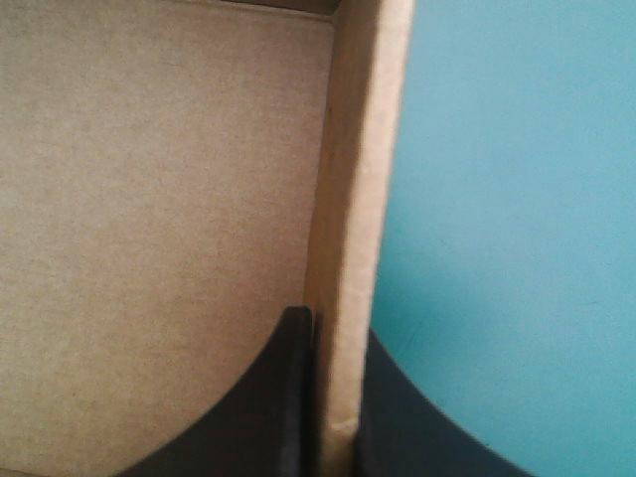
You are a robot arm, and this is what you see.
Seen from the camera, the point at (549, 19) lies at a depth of 16 centimeters.
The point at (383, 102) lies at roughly 7 centimeters from the camera.
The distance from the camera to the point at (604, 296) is 16 centimeters.
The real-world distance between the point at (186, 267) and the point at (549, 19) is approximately 15 centimeters.
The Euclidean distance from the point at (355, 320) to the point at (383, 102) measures 3 centimeters.
